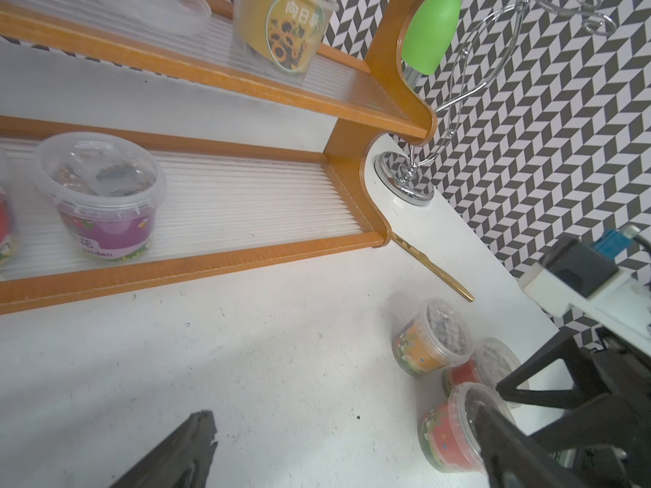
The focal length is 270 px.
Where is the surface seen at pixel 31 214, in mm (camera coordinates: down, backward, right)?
(-21, -230, -239)

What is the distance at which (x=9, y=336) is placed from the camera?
0.18 metres

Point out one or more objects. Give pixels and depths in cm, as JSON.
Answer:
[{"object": "seed container", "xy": [444, 429], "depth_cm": 22.8}]

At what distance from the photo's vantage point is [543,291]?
180mm

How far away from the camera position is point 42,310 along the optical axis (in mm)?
198

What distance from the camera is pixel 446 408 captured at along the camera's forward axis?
0.23 m

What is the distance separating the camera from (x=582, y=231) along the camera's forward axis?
53.3 cm

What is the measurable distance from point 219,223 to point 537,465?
1.019 feet

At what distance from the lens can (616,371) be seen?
0.16 metres

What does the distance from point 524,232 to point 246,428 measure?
2.198 ft

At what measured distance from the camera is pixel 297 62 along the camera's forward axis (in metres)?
0.23

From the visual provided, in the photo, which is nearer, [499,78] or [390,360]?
[390,360]

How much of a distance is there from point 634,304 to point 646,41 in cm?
55.2

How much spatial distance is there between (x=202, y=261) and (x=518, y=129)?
2.239 feet

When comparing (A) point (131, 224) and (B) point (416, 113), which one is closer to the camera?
(A) point (131, 224)

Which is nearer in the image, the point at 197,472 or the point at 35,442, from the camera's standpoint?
the point at 197,472

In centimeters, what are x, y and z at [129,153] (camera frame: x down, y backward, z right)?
(-6.4, -21.7, -14.9)

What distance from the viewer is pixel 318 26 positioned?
8.77 inches
